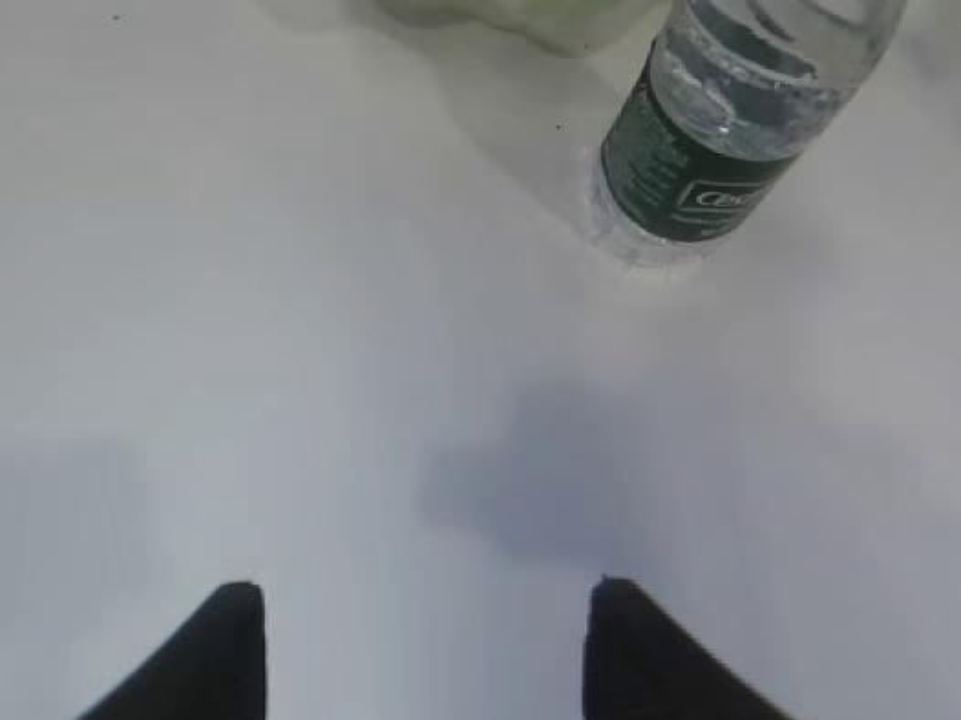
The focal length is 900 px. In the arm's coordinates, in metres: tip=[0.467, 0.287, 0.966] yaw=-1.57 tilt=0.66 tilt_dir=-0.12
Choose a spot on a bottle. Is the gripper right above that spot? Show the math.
Bottle: at (744, 81)
Going straight down, the gripper lands at: (365, 665)
Error right in the image ≈ 0.099 m
Error up in the image ≈ 0.159 m
Image right, in the arm's axes = (cos(yaw), sin(yaw)) = (cos(-1.57), sin(-1.57)) = (0.001, -1.000)
Image up, in the arm's axes = (-sin(yaw), cos(yaw)) = (1.000, 0.001)
Move = error right × image right + error up × image up = 0.099 × (0.001, -1.000) + 0.159 × (1.000, 0.001) = (0.159, -0.099) m
New position = tip + move = (0.467, 0.287) + (0.159, -0.099) = (0.626, 0.188) m
Length of the move = √(0.159² + (-0.099)²) = 0.187 m
Lined up (within 0.02 m)? 0.187 ≥ 0.02, so no
